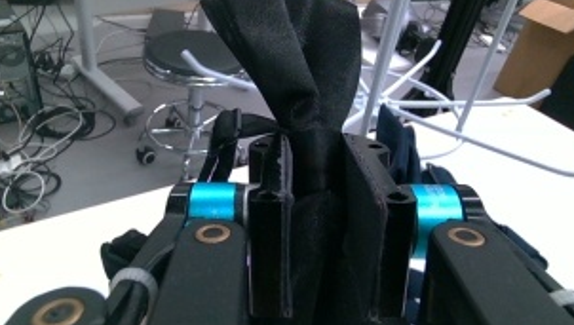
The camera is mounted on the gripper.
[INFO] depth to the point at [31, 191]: 1.21 meters
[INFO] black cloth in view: YES
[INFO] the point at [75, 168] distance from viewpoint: 1.34 meters
